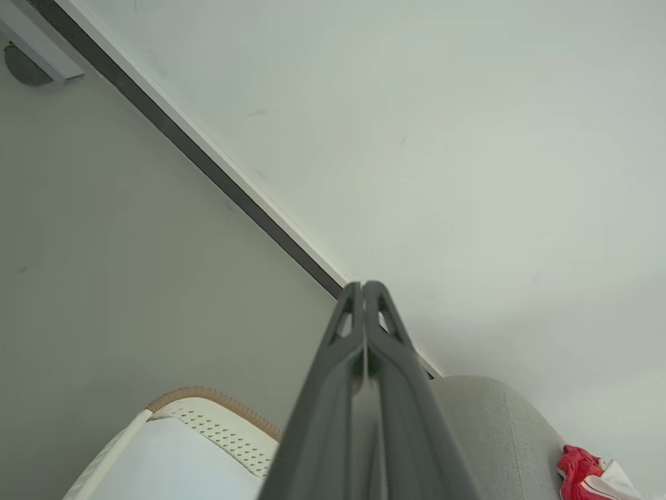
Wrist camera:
1. Is it the case that the surface at x=10, y=184 is closer to the camera than the surface at x=244, y=133? Reply YES or NO.
YES.
2. Which sits further from the lens, the surface at x=139, y=348 or the surface at x=341, y=115?
The surface at x=341, y=115.
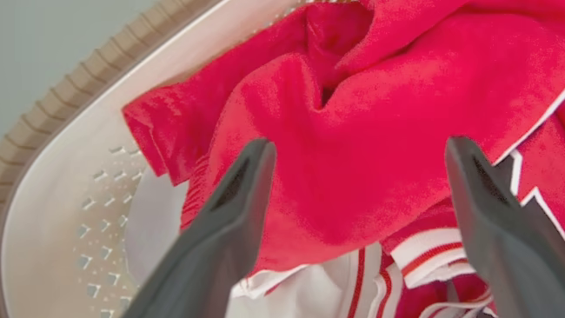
3. Is it the case that the surface at x=103, y=120 is closer to the camera than the surface at x=502, y=77? Reply YES or NO.
NO.
4. Which sits further from the lens, the surface at x=436, y=197 or the surface at x=327, y=4?
The surface at x=327, y=4.
